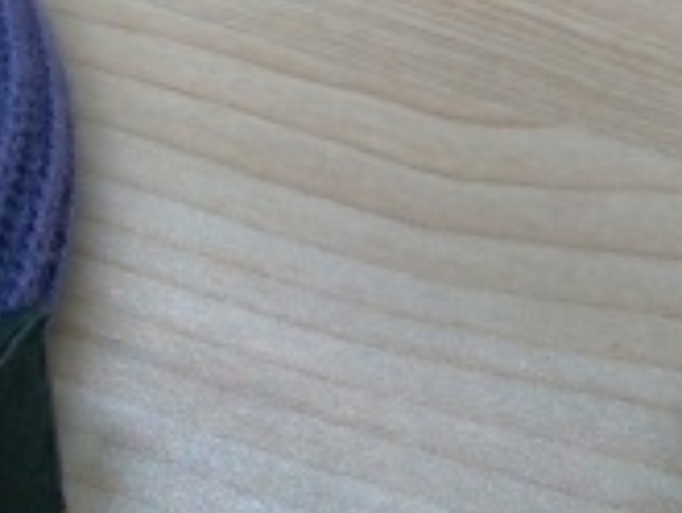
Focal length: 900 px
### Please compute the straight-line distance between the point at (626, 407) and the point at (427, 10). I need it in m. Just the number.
0.068

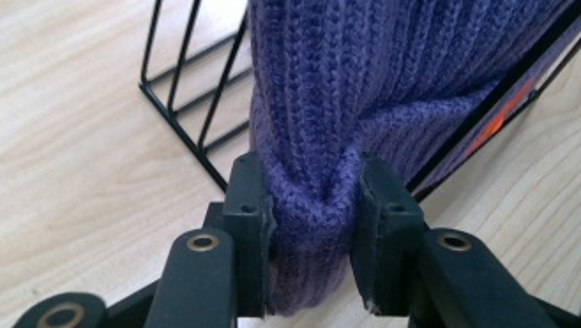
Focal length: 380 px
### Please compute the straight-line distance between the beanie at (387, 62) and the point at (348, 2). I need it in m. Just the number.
0.018

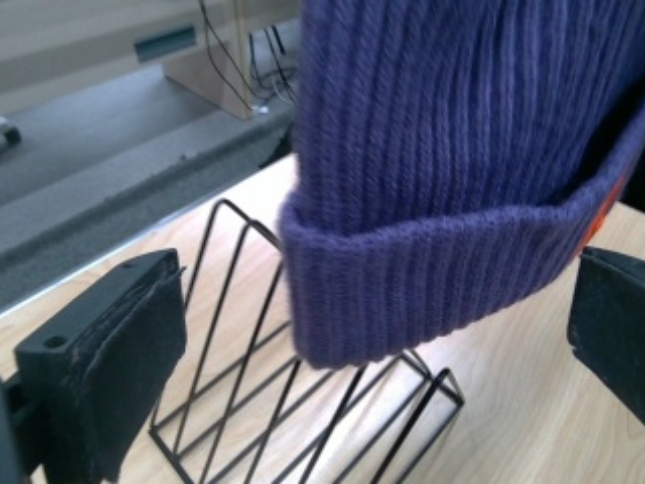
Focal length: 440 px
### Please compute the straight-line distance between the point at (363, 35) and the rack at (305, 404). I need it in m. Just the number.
0.319

